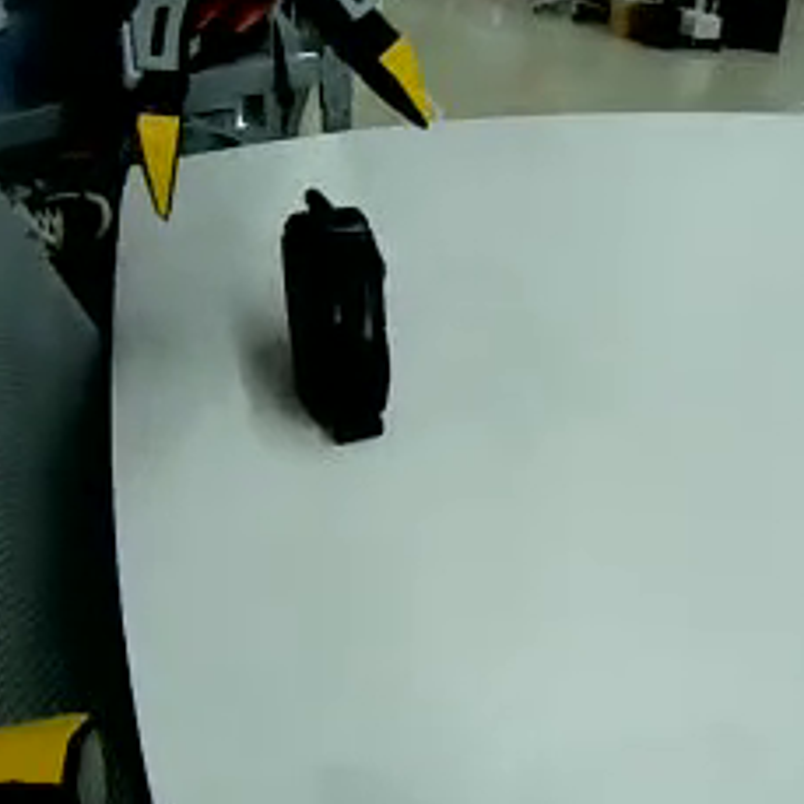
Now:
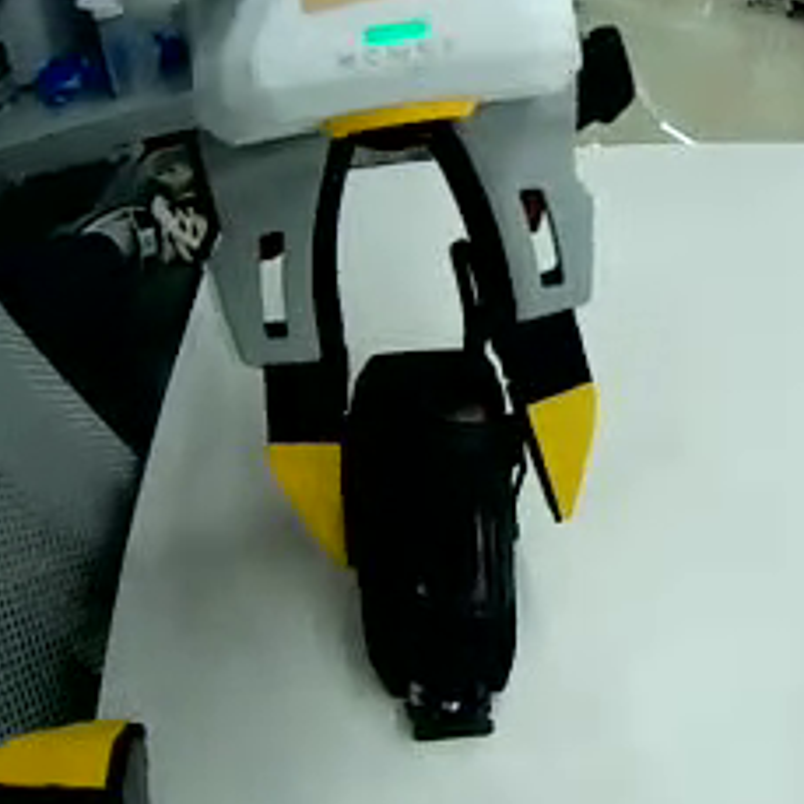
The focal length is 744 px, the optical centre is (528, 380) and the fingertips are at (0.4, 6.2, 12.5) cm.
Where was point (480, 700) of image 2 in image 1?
[371, 412]
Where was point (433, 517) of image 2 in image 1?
[341, 273]
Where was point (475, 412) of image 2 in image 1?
[358, 227]
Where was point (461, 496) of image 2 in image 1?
[356, 264]
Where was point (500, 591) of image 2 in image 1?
[380, 337]
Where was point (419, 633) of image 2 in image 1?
[332, 360]
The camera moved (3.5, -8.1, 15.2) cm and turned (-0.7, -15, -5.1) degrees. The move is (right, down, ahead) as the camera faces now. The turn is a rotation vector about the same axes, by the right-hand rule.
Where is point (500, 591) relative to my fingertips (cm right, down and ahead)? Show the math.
In image 1: (380, 337)
Lens distortion: small
Corrected for the turn = (380, 337) rotated by (0.7, 15, 5.1) degrees = (581, 324)
Disparity in y = 324 - 591 = -267 px
Pixels from centre = 324 - 380 = -56 px
Depth = (focal length · move down - pixels from centre · move ahead) / disparity = (744 · (-8.1) - (-56) · 15.2) / (-267) = (-6026.4 - (-851.2)) / (-267) = -5175.2 / (-267) = 19.4 cm
Right of the camera ≈ -0.8 cm
Down from the camera ≈ 5.7 cm
Offset = (right, down, depth) - fingertips = (-0.8, 5.7, 19.4) - (0.4, 6.2, 12.5) = (-1.2, -0.5, 6.9) cm
Is that point where the fingertips would close? no
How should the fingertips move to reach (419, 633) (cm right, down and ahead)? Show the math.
In image 1: (332, 360)
Lens distortion: small
Corrected for the turn = (332, 360) rotated by (0.7, 15, 5.1) degrees = (534, 343)
Disparity in y = 343 - 633 = -290 px
Pixels from centre = 343 - 380 = -37 px
Depth = (focal length · move down - pixels from centre · move ahead) / disparity = (744 · (-8.1) - (-37) · 15.2) / (-290) = (-6026.4 - (-562.4)) / (-290) = -5464 / (-290) = 18.8 cm
Right of the camera ≈ -2.9 cm
Down from the camera ≈ 6.7 cm
Offset = (right, down, depth) - fingertips = (-2.9, 6.7, 18.8) - (0.4, 6.2, 12.5) = (-3.3, 0.5, 6.3) cm
Is that point where the fingertips would close? no
